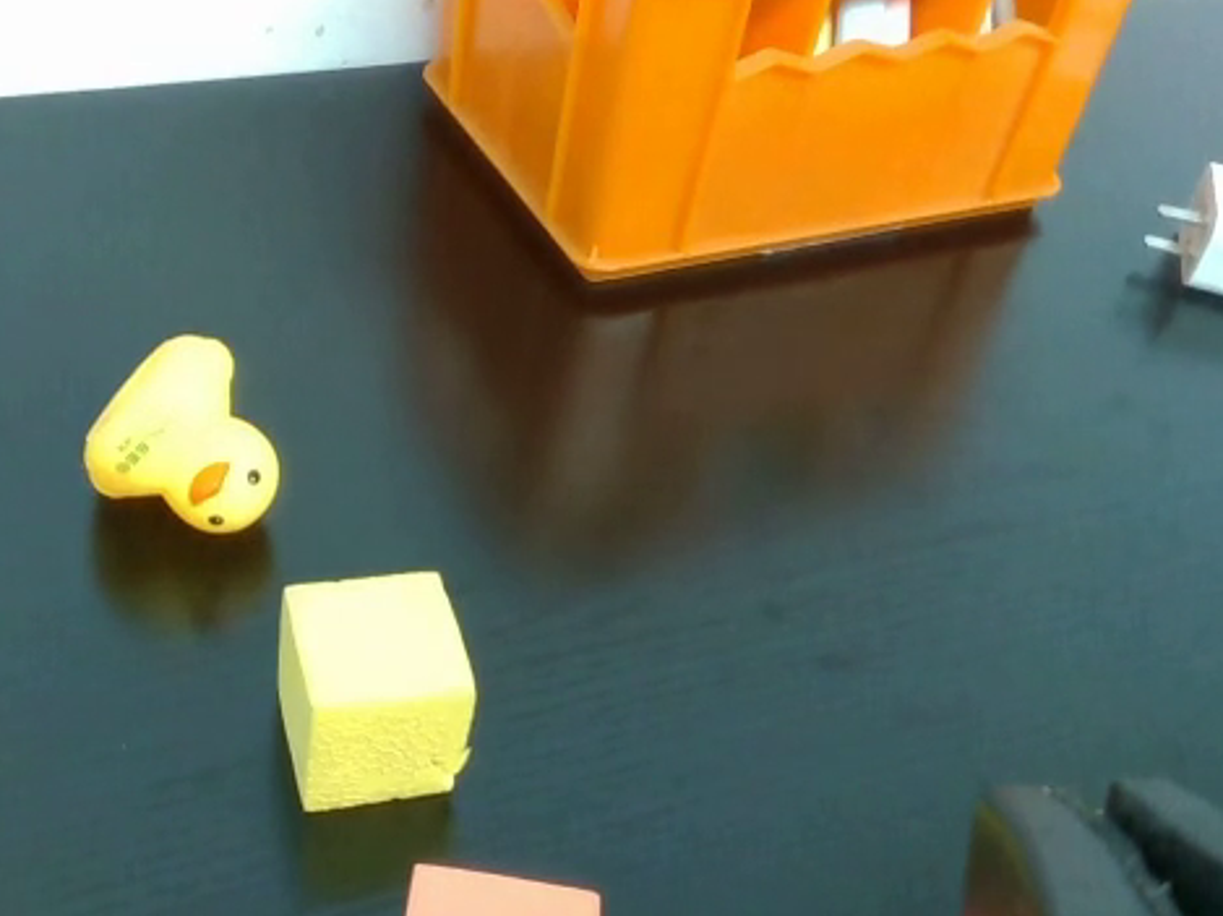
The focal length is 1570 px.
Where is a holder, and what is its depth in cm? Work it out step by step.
Pixel: (799, 118)
Edges: (426, 69), (1099, 69)
Apparent size = 1099 − 426 = 673 px
Actual size ≈ 23.2 cm
Distance = focal length × actual size / apparent size = 1570 × 23.2 / 673 = 54.1 cm
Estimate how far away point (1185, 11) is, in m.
0.743
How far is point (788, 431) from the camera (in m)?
0.468
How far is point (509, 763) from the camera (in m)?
0.362
